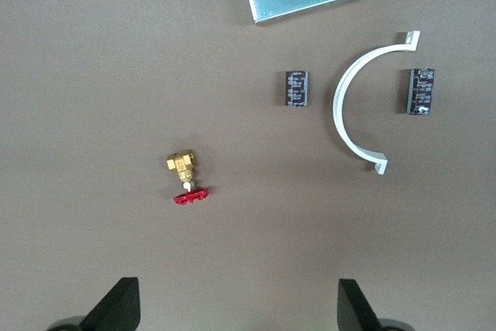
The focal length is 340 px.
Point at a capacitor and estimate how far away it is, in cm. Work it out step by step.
Position in the image: (297, 89)
Opposite edges: (297, 70), (297, 106)
Size in pixels = 106 - 70 = 36 px
Physical size ≈ 4.7 cm
Distance from the camera = focal length * physical size / size in pixels = 340 * 4.7 / 36 = 44.4 cm
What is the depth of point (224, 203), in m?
0.532
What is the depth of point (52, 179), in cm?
50.8
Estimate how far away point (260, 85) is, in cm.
47.4
